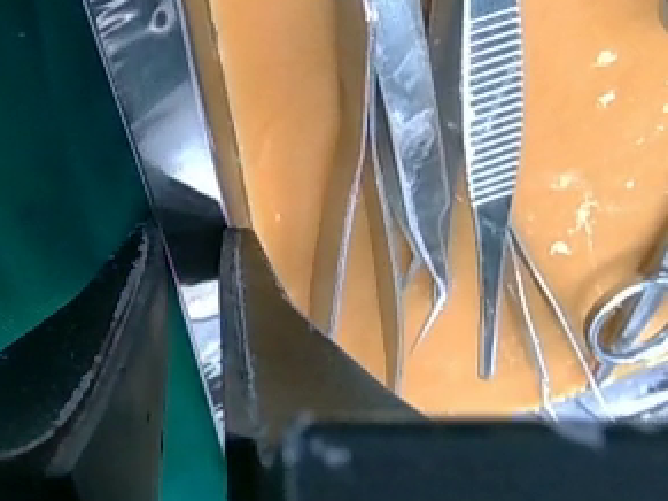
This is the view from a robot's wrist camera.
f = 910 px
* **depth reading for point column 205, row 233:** 15.3cm.
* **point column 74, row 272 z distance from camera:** 16.6cm.
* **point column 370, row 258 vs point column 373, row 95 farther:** Point column 370, row 258.
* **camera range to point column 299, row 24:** 13.9cm.
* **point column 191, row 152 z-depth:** 14.3cm.
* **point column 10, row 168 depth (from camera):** 14.8cm.
